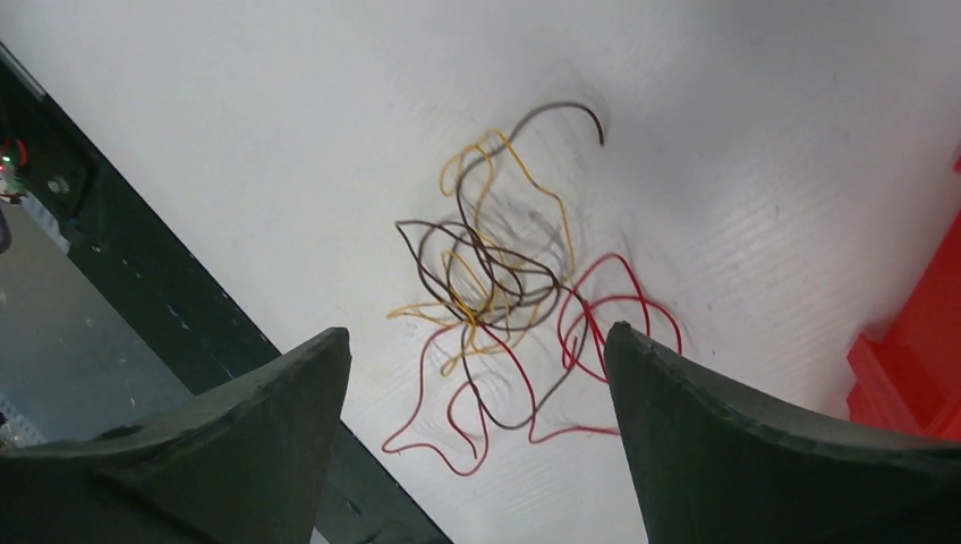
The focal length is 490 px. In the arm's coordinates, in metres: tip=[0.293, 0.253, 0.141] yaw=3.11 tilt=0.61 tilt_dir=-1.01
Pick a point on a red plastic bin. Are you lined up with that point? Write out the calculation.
Red plastic bin: pixel (906, 393)
Where the gripper would land if lowered straight down: (566, 225)
Offset right in the image ~ 0.140 m
Offset up in the image ~ -0.035 m
Image right, in the arm's axes = (cos(yaw), sin(yaw)) = (cos(3.11), sin(3.11)) = (-1.000, 0.032)
Image up, in the arm's axes = (-sin(yaw), cos(yaw)) = (-0.032, -1.000)
Move = offset right * image right + offset up * image up = 0.140 * (-1.000, 0.032) + (-0.035) * (-0.032, -1.000) = (-0.139, 0.039) m
New position = tip + move = (0.293, 0.253) + (-0.139, 0.039) = (0.154, 0.292) m
Length of the move = sqrt((-0.139)**2 + 0.039**2) = 0.144 m
Lined up (within 0.02 m)? 0.144 >= 0.02, so no
